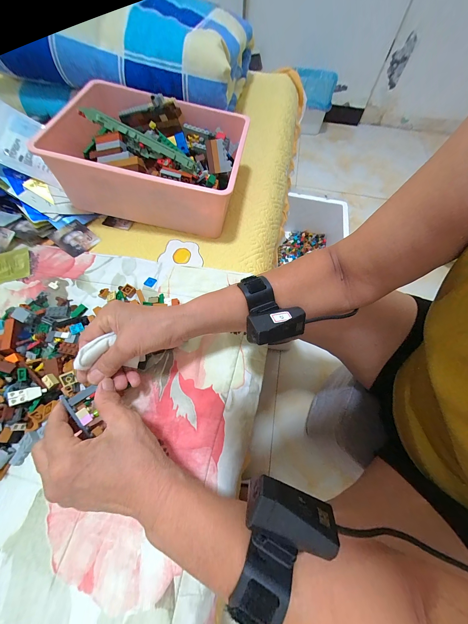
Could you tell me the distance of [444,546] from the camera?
250mm

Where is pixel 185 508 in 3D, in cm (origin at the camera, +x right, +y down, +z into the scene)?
(-3.9, 15.8, 18.5)

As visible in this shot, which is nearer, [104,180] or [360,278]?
[360,278]

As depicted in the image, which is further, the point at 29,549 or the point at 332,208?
the point at 332,208

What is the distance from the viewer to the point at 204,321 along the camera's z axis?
0.260m

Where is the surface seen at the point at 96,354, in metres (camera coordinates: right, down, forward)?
(-0.148, 0.046, 0.248)

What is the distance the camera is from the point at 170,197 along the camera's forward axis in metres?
0.368

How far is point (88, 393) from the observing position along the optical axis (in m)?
0.246

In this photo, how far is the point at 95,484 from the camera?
0.182 metres

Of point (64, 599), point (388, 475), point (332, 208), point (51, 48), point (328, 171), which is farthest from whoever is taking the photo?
point (328, 171)

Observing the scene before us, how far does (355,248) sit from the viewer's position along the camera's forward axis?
263mm

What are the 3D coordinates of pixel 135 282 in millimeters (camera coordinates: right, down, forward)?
(-164, -50, 382)

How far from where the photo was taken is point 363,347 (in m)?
0.400

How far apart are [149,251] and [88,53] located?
378 millimetres

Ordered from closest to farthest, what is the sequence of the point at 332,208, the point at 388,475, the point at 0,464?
the point at 0,464 < the point at 388,475 < the point at 332,208

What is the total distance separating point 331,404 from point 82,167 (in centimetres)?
67.9

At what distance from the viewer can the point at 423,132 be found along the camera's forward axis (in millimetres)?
1487

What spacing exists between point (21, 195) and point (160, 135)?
0.265m

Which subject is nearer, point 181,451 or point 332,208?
point 181,451

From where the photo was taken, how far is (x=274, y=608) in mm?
157

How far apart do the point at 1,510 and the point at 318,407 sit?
61.9 cm

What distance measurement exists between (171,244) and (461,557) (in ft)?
1.786

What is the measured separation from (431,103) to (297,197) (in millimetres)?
1430
